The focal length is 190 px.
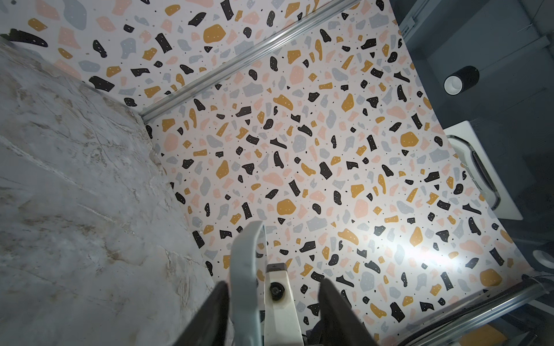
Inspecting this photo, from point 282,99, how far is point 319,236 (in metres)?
0.47

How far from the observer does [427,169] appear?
694 millimetres

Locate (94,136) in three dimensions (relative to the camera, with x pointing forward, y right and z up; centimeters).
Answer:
(41.2, -38.0, 9.3)

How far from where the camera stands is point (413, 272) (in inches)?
25.99

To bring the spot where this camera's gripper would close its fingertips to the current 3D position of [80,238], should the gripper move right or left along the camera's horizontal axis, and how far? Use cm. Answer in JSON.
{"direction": "left", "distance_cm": 29.4}

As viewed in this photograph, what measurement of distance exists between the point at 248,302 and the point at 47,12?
57.7 centimetres

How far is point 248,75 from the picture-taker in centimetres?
69.1

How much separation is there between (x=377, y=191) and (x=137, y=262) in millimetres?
717

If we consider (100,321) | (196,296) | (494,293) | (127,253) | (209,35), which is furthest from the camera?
(494,293)

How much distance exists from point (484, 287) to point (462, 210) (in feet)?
0.78

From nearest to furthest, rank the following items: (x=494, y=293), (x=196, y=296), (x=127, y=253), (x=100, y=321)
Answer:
(x=100, y=321)
(x=127, y=253)
(x=196, y=296)
(x=494, y=293)

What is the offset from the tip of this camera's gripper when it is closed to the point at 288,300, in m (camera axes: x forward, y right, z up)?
(0.119, 0.017, -0.069)

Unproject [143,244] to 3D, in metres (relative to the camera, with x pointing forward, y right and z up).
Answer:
(0.405, -0.271, -0.119)

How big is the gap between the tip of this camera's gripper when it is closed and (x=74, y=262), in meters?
0.34

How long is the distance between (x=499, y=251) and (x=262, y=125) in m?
0.90

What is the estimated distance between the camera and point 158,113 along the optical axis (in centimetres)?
68.3

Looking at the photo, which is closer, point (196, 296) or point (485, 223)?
point (196, 296)

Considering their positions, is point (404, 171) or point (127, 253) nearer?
point (127, 253)

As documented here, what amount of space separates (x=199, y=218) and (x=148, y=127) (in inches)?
14.02

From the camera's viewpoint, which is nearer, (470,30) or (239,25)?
(239,25)

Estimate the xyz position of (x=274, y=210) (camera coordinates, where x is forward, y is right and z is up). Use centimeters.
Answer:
(68.3, 0.5, -9.3)

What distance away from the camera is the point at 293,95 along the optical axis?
2.277 ft

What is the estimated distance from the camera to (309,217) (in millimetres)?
682

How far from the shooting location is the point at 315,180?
69.1 cm

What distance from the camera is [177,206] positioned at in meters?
0.60

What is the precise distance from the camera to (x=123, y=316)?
0.30 meters

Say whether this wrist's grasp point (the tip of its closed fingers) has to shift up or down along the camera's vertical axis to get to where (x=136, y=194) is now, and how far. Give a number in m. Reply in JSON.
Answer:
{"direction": "up", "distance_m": 0.026}
